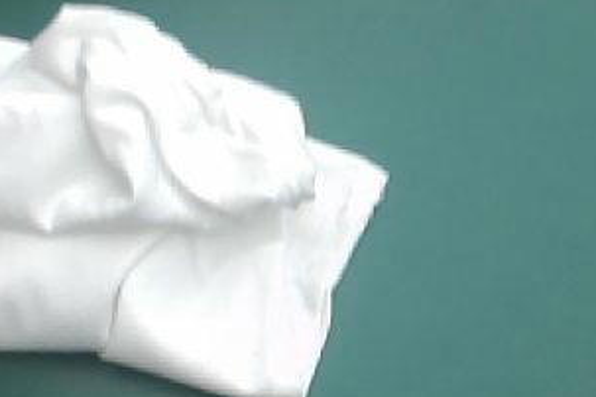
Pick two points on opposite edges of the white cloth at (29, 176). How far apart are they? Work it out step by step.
Physical size ≈ 13.4 cm
Edges: (8, 349), (49, 25)
Size in pixels = √((49 - 8)² + (349 - 25)²) = 327 px
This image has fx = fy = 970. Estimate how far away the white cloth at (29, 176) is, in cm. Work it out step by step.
Distance from the camera = focal length · physical size / size in pixels = 970 · 13.4 / 327 = 39.7 cm
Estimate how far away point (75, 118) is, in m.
0.40
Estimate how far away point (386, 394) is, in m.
0.38
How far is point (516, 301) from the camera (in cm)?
39.2
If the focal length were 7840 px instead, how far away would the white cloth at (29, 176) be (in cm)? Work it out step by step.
Distance from the camera = focal length · physical size / size in pixels = 7840 · 13.4 / 327 = 321.3 cm
